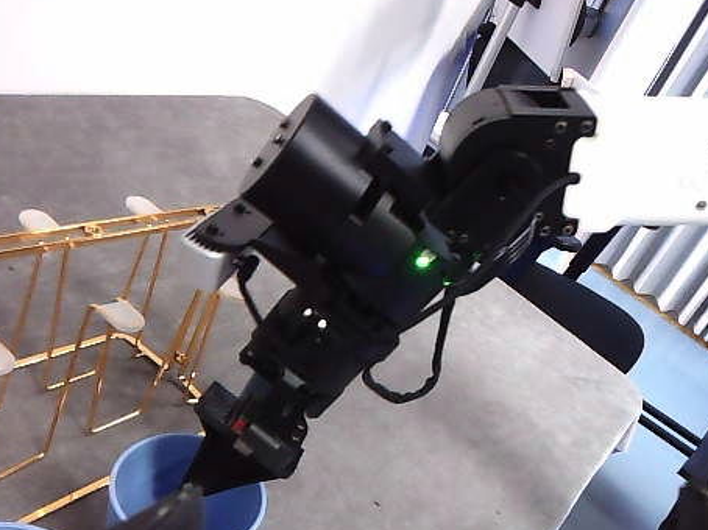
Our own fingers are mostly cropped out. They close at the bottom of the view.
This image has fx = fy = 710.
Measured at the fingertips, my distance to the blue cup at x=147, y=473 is 33 centimeters.
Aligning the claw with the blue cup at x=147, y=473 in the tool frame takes 17 centimeters left and 13 centimeters down.
